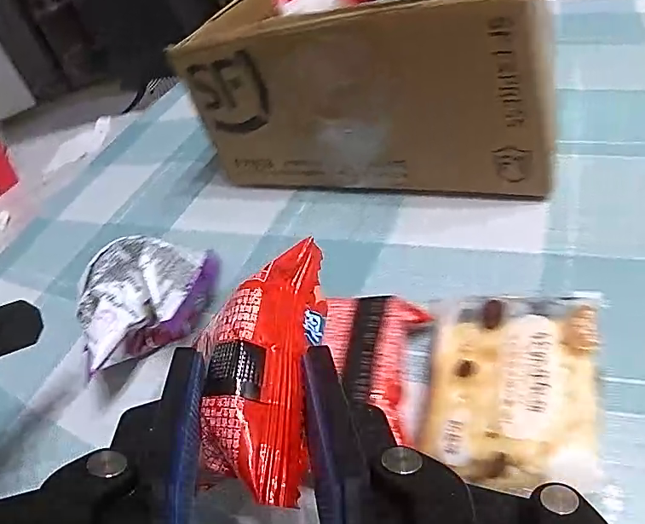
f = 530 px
Input: Judging from the image, how far is the surface at x=71, y=256 from the open cardboard box @ x=386, y=98?
Output: 10.5 inches
Input: Find the pale biscuit packet. Give the pixel, then the depth in inches.
Output: x=515, y=382, 6.8 inches
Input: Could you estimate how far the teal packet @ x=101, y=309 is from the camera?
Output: Not in the image
Input: Find the distance between the crumpled silver-and-purple bag and the camera.
Output: 8.6 inches
Input: How far from the camera would you say the surface at x=547, y=444 is?
Output: 6.0 inches
Input: red snack packet visible? Return a boolean.
Output: True
